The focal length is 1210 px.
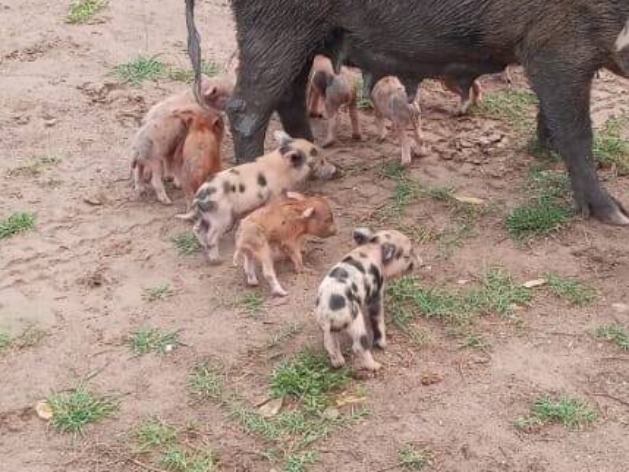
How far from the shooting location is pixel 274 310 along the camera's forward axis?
211 inches

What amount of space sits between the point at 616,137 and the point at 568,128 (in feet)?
3.20

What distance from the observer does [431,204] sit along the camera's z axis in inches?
237

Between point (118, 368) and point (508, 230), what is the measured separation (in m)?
1.95

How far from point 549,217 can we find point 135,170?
2.05m

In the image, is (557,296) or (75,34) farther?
(75,34)

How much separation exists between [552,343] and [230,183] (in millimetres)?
1633

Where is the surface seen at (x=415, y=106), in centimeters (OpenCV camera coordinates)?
(53, -67, 626)

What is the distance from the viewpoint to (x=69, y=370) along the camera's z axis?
5104mm

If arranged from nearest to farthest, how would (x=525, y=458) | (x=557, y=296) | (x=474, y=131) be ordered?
(x=525, y=458) → (x=557, y=296) → (x=474, y=131)

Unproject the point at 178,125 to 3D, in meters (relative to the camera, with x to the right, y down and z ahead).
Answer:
(-0.66, -0.54, 5.99)

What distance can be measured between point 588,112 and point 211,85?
207 cm

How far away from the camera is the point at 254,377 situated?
5.00 m

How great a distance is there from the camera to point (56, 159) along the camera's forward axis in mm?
6469

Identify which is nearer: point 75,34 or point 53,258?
point 53,258

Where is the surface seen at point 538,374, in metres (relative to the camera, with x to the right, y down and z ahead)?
(0.92, 0.57, 4.87)

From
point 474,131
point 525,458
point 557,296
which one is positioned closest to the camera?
point 525,458

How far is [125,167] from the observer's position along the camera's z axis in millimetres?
6381

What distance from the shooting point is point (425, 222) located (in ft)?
19.3

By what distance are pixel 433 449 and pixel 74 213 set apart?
7.84ft

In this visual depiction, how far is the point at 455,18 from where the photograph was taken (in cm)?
550

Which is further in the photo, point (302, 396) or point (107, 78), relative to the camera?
point (107, 78)

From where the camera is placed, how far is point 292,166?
19.0 ft
